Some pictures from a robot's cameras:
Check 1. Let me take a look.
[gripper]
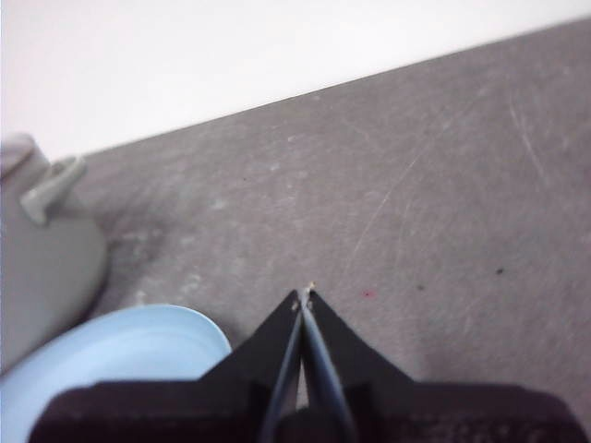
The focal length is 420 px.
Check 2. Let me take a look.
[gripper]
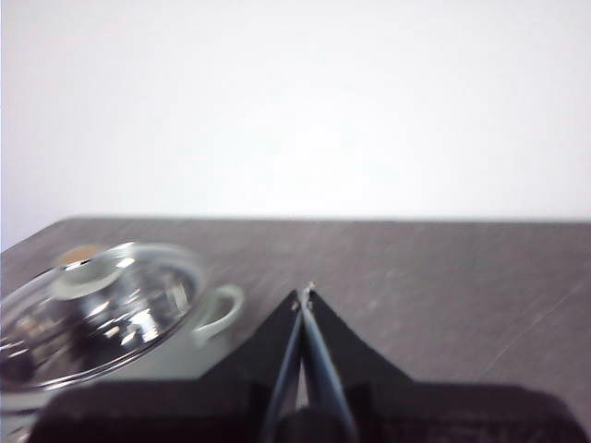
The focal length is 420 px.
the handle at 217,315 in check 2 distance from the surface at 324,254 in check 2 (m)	0.343
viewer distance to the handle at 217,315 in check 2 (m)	0.421
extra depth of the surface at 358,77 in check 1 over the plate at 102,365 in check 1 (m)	0.411
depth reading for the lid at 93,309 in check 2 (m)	0.526
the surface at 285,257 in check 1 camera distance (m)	0.359
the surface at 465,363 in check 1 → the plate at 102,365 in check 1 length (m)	0.252
